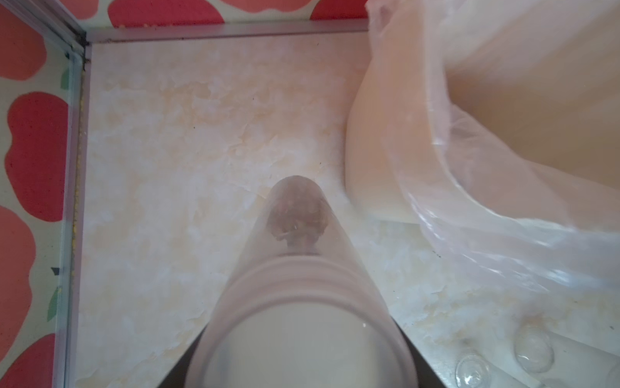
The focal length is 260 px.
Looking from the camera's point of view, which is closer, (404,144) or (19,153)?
(404,144)

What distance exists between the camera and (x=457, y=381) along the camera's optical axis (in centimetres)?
38.2

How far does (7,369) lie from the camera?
1.059ft

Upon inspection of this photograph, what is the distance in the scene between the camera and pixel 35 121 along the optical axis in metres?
0.359

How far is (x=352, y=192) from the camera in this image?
35.2 cm

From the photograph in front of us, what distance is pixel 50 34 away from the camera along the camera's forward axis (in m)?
0.375

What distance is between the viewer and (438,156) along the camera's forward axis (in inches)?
5.36

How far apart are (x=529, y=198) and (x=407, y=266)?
27.6 centimetres

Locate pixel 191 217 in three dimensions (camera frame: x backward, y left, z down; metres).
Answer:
(-0.372, 0.172, 0.031)

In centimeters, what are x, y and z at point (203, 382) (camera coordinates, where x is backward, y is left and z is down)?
(-6.2, 2.5, 4.1)

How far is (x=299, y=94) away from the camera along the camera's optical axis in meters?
0.410

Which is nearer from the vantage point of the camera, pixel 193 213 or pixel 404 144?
pixel 404 144

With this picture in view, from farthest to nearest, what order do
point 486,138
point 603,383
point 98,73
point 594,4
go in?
point 98,73
point 603,383
point 594,4
point 486,138

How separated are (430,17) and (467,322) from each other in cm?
39.8

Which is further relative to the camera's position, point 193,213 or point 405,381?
point 193,213

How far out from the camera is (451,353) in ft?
1.265

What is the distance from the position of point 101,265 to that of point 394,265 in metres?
0.415

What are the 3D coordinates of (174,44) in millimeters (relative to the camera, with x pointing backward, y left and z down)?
(-399, 221, -227)

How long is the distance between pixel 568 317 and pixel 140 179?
0.663 m

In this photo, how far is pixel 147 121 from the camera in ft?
1.254

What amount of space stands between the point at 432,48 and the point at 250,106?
1.013 feet

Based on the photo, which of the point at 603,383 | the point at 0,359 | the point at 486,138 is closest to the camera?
the point at 486,138

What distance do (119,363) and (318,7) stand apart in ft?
1.903
